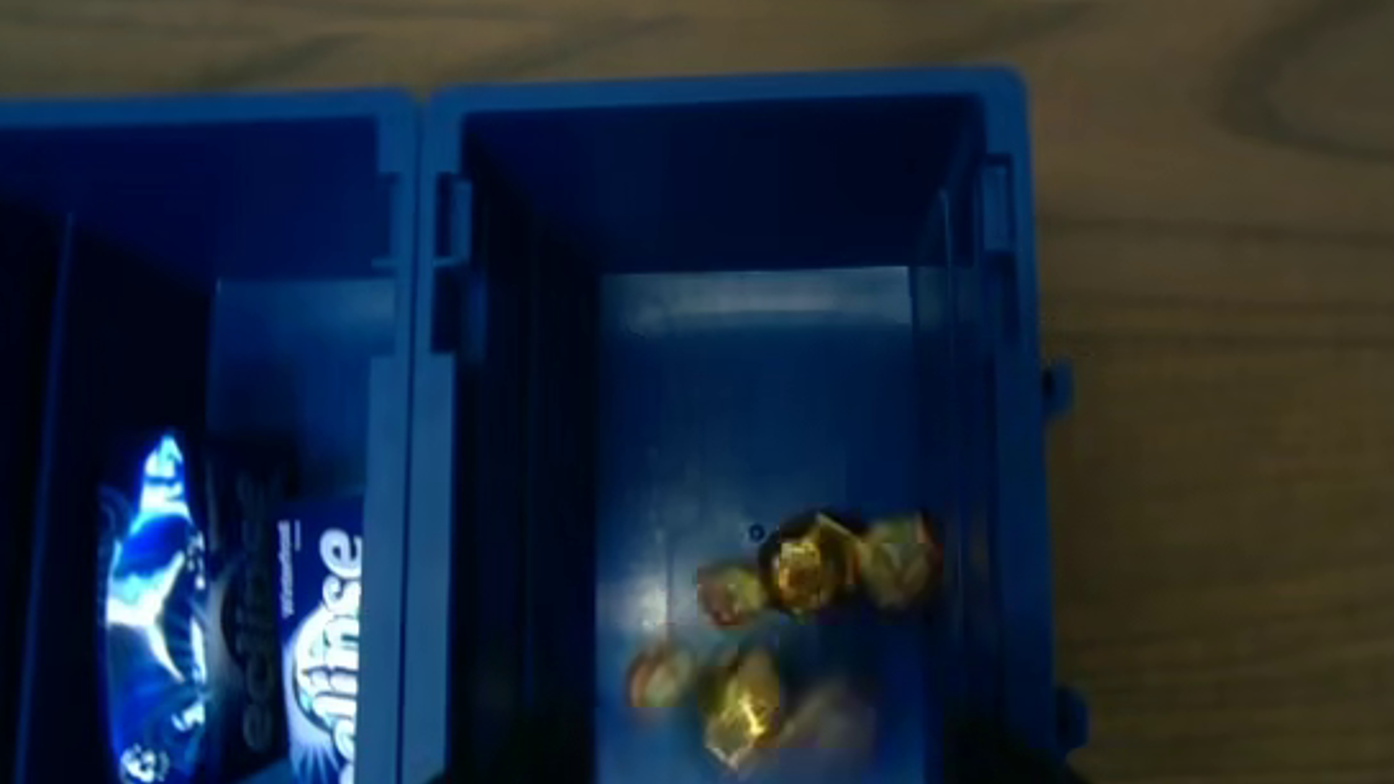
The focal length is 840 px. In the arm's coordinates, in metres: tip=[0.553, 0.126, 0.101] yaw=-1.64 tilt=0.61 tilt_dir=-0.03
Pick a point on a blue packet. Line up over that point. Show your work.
Blue packet: pixel (229, 639)
Spot straight below the gripper: (788, 619)
Offset right in the picture ≈ -0.117 m
Offset up in the picture ≈ -0.006 m
Picture right, in the arm's axes = (cos(yaw), sin(yaw)) = (cos(-1.64), sin(-1.64)) = (-0.069, -0.998)
Picture up, in the arm's axes = (-sin(yaw), cos(yaw)) = (0.998, -0.069)
Move = offset right * picture right + offset up * picture up = -0.117 * (-0.069, -0.998) + (-0.006) * (0.998, -0.069) = (0.002, 0.117) m
Target = tip + move = (0.553, 0.126) + (0.002, 0.117) = (0.555, 0.243) m
Distance to move = sqrt(0.002^2 + 0.117^2) = 0.117 m
Already lined up (within 0.02 m)? 0.117 >= 0.02, so no
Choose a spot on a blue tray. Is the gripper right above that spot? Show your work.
Blue tray: pixel (726, 96)
Spot straight below the gripper: (788, 619)
Offset right in the picture ≈ -0.011 m
Offset up in the picture ≈ 0.089 m
Picture right, in the arm's axes = (cos(yaw), sin(yaw)) = (cos(-1.64), sin(-1.64)) = (-0.069, -0.998)
Picture up, in the arm's axes = (-sin(yaw), cos(yaw)) = (0.998, -0.069)
Move = offset right * picture right + offset up * picture up = -0.011 * (-0.069, -0.998) + 0.089 * (0.998, -0.069) = (0.090, 0.005) m
Target = tip + move = (0.553, 0.126) + (0.090, 0.005) = (0.643, 0.131) m
Distance to move = sqrt(0.090^2 + 0.005^2) = 0.090 m
Lined up (within 0.02 m)? 0.090 >= 0.02, so no
